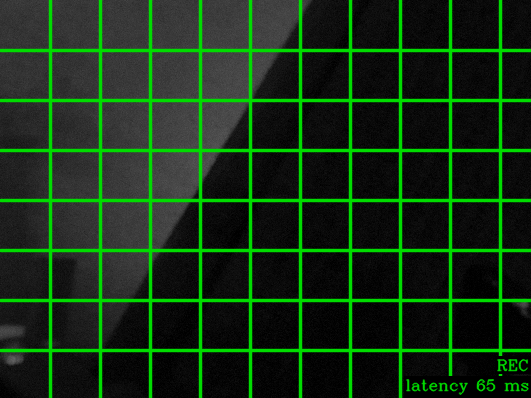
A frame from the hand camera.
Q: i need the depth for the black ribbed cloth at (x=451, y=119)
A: 191 millimetres, roughly.
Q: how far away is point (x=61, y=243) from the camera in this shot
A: It's roughly 162 millimetres from the lens.
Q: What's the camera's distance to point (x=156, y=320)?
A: Looks like 167 millimetres.
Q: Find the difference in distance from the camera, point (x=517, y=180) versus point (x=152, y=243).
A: The gap is 29 millimetres.
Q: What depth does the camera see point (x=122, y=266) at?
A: Somewhere near 167 millimetres.
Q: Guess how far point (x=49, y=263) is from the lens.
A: Looks like 157 millimetres.
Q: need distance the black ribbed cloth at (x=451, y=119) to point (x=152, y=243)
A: Roughly 82 millimetres in a straight line.
